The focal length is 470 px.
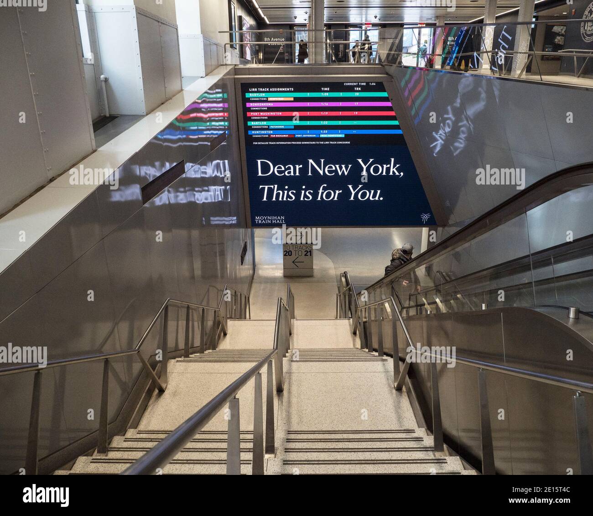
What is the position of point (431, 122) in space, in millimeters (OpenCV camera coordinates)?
(2483, -2491, 8633)

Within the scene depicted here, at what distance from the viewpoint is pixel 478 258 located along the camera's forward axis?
141 inches

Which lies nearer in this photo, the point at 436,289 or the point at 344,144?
the point at 436,289

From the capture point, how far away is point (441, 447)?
106 inches

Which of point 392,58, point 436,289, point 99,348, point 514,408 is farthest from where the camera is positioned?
point 392,58

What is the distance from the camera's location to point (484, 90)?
22.1ft

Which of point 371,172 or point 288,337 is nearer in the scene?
point 288,337

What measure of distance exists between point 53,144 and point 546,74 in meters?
5.27

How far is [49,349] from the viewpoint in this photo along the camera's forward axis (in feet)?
8.77

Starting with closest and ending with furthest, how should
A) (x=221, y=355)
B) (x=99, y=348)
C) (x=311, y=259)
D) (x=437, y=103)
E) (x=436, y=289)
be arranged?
(x=99, y=348)
(x=436, y=289)
(x=221, y=355)
(x=437, y=103)
(x=311, y=259)

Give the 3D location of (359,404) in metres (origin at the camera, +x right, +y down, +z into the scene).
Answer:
(0.47, 1.08, 3.48)

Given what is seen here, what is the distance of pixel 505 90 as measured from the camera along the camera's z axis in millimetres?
6125

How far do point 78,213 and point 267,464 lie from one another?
1.91 m

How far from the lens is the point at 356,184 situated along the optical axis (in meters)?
8.95

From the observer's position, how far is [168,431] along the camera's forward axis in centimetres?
318

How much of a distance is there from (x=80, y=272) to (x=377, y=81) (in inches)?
328

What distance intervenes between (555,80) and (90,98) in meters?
5.18

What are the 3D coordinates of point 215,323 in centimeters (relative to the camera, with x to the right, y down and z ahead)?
(-107, 86, 618)

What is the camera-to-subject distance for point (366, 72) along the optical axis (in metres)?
10.2

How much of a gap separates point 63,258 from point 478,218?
259 centimetres

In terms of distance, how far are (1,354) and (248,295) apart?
1071 centimetres

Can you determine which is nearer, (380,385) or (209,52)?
(380,385)

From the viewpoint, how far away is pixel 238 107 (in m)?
9.81
